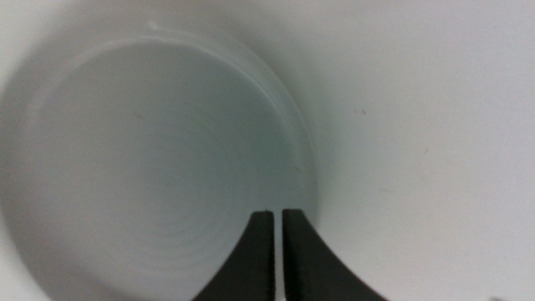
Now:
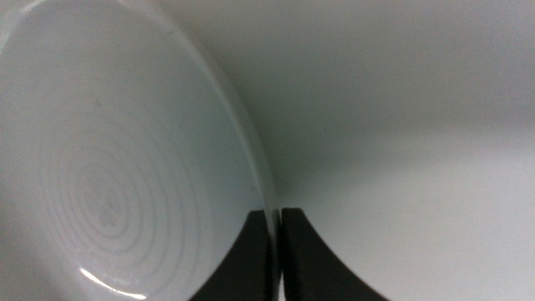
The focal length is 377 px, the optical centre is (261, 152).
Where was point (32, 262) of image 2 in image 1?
out of view
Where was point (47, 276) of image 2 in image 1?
out of view
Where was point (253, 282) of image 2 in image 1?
on the gripper
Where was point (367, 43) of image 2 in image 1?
[234, 86]
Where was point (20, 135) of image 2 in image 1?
out of view
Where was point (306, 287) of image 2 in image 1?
on the gripper
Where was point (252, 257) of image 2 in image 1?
on the gripper
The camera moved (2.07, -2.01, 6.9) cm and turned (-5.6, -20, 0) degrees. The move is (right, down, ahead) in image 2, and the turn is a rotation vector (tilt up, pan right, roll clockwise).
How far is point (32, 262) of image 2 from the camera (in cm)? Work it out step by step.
Match in image 1: out of view, so can't triangulate
Depth by eye: about 20.3 cm
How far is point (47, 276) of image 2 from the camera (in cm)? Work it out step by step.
Match in image 1: out of view, so can't triangulate
Depth by eye: about 20.3 cm
